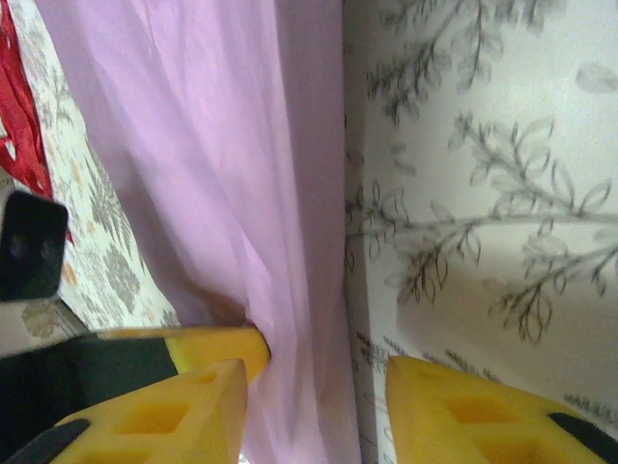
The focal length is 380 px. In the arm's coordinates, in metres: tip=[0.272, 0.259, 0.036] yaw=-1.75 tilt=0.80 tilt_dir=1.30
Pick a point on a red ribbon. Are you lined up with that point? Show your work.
Red ribbon: at (17, 111)
Going straight down, the gripper lands at: (374, 333)
Offset right in the image ≈ -0.353 m
Offset up in the image ≈ 0.052 m
Image right, in the arm's axes = (cos(yaw), sin(yaw)) = (cos(-1.75), sin(-1.75)) = (-0.178, -0.984)
Image up, in the arm's axes = (-sin(yaw), cos(yaw)) = (0.984, -0.178)
Move = offset right * image right + offset up * image up = -0.353 * (-0.178, -0.984) + 0.052 * (0.984, -0.178) = (0.114, 0.338) m
New position = tip + move = (0.272, 0.259) + (0.114, 0.338) = (0.386, 0.597) m
Length of the move = sqrt(0.114^2 + 0.338^2) = 0.357 m
Lined up (within 0.02 m)? 0.357 >= 0.02, so no
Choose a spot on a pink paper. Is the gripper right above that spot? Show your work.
Pink paper: at (209, 101)
Going straight down, the gripper lands at: (374, 333)
Offset right in the image ≈ -0.061 m
Offset up in the image ≈ 0.063 m
Image right, in the arm's axes = (cos(yaw), sin(yaw)) = (cos(-1.75), sin(-1.75)) = (-0.178, -0.984)
Image up, in the arm's axes = (-sin(yaw), cos(yaw)) = (0.984, -0.178)
Move = offset right * image right + offset up * image up = -0.061 * (-0.178, -0.984) + 0.063 * (0.984, -0.178) = (0.073, 0.049) m
New position = tip + move = (0.272, 0.259) + (0.073, 0.049) = (0.345, 0.308) m
Length of the move = sqrt(0.073^2 + 0.049^2) = 0.088 m
Lined up (within 0.02 m)? 0.088 >= 0.02, so no
